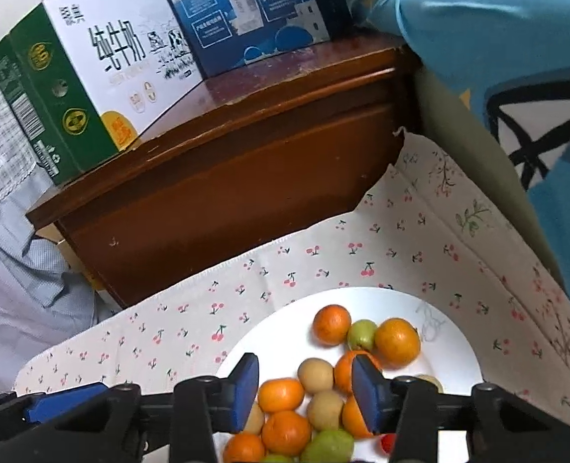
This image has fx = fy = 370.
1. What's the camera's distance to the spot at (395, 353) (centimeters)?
about 22.7 cm
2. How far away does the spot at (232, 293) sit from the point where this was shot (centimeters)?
about 37.9 cm
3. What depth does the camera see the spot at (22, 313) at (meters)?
about 0.562 m
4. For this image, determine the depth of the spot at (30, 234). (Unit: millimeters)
about 577 mm
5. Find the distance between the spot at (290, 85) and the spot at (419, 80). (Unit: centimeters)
about 12.6 cm
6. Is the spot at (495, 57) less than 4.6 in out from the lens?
no
